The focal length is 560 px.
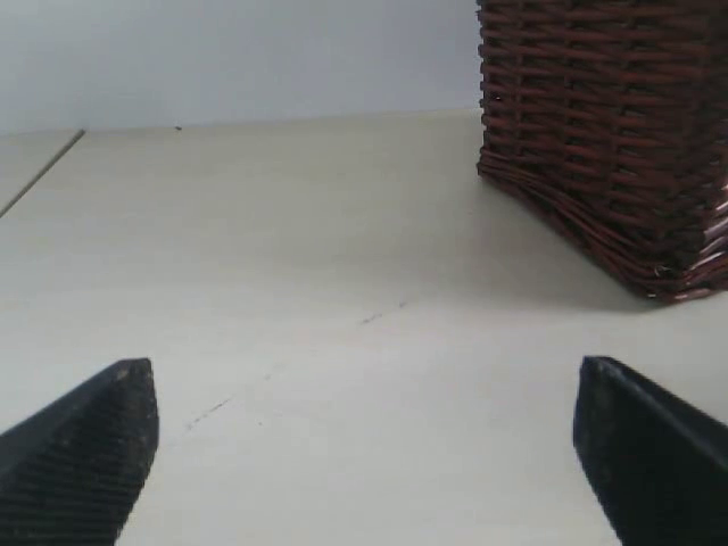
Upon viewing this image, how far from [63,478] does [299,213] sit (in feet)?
1.369

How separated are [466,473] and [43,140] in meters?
0.624

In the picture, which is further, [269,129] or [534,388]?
[269,129]

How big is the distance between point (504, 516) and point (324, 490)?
8.8 centimetres

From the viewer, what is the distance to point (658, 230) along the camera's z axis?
0.370 metres

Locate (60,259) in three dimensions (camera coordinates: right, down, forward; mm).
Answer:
(-248, 10, 465)

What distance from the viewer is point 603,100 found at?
38.6cm

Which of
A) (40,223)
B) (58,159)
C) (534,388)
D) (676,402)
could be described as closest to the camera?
(676,402)

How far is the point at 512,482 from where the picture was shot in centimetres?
27.9

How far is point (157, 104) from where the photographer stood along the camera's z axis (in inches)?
26.03

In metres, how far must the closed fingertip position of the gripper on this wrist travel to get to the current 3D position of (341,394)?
0.219

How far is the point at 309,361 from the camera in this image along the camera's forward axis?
355 millimetres

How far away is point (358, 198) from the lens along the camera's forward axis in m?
0.512

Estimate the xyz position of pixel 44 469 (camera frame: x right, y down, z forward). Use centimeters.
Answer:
(-4.6, 3.2, 8.1)

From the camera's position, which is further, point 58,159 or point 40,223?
point 58,159

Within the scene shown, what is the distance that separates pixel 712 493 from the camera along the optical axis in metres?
0.077

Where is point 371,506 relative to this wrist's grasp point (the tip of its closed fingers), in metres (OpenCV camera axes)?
(0.003, 0.094, 0.154)

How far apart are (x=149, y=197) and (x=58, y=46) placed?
0.234 m

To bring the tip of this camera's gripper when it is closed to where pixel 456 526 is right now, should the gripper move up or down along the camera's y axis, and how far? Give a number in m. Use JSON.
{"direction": "down", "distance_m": 0.098}

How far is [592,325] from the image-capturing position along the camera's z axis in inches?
14.20

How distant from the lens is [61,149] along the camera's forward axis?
25.40 inches

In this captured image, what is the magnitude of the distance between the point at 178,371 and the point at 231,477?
0.293 feet

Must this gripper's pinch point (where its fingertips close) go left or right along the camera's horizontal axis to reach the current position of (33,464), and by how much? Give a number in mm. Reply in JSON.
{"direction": "left", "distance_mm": 47}

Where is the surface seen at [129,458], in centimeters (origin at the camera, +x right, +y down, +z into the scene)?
(-4.4, 4.0, 10.7)

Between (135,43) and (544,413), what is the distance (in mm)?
564

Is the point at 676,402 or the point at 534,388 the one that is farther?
the point at 534,388

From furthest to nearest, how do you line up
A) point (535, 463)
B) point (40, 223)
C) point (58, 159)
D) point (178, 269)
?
1. point (58, 159)
2. point (40, 223)
3. point (178, 269)
4. point (535, 463)
